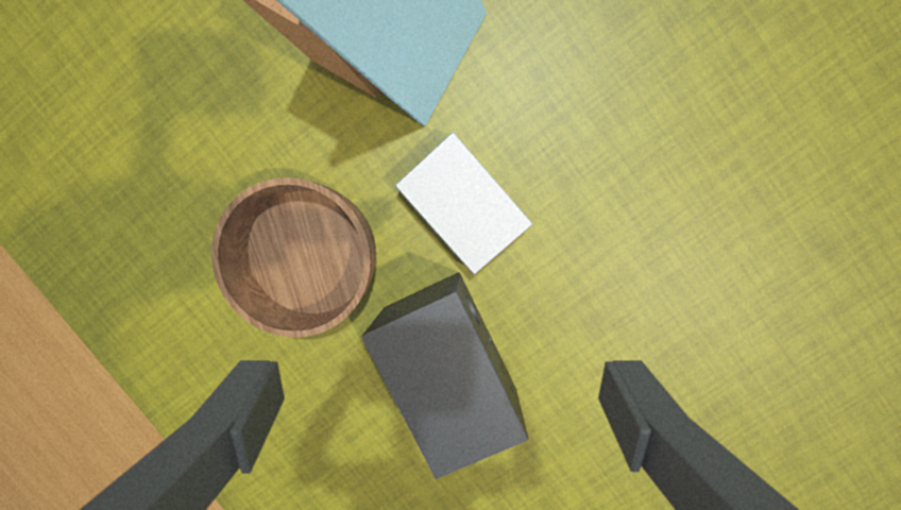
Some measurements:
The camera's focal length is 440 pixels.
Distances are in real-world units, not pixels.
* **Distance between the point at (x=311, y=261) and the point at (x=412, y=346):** 8.6 cm
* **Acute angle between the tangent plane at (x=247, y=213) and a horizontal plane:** 84 degrees
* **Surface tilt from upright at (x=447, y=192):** 90 degrees
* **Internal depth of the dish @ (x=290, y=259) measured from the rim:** 2.6 cm
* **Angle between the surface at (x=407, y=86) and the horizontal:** 74 degrees
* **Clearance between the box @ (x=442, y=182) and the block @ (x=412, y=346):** 0.7 cm
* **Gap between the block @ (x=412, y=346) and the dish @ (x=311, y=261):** 1.1 cm
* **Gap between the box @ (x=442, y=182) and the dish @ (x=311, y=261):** 2.3 cm
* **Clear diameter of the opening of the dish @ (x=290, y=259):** 7.4 cm
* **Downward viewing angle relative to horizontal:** 82 degrees
